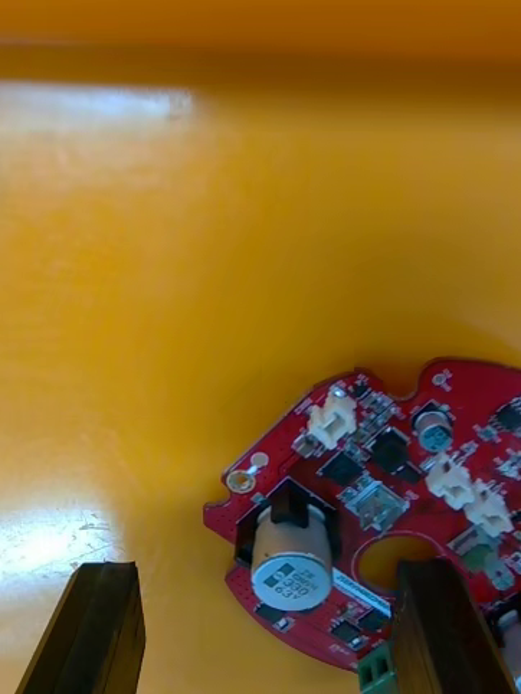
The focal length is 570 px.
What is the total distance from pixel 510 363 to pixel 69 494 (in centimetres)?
10.1

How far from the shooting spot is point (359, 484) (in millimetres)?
119

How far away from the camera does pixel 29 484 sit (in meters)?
0.13

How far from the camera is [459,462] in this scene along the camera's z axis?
0.12 metres

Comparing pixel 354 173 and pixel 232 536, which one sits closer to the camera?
pixel 354 173

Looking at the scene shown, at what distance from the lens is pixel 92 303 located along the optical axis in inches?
4.45

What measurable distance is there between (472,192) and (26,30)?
0.288 ft

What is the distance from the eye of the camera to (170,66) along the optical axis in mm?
99

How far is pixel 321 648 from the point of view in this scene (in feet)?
0.47

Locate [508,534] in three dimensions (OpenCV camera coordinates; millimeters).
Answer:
(54, 40, 123)

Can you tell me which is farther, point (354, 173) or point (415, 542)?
point (415, 542)

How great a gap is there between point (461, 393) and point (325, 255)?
3.8cm

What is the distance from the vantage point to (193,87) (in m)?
0.10

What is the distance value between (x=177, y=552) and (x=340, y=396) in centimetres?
5.7

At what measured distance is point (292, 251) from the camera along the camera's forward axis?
11.2 cm

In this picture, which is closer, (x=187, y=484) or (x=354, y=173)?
(x=354, y=173)

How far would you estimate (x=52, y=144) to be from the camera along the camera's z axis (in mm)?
102

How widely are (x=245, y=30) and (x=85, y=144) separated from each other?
36mm

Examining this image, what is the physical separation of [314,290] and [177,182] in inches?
1.35

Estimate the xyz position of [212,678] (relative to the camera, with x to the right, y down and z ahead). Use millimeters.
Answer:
(-12, 84, 149)

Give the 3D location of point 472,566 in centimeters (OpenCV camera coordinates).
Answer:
(4.6, 4.8, 12.4)
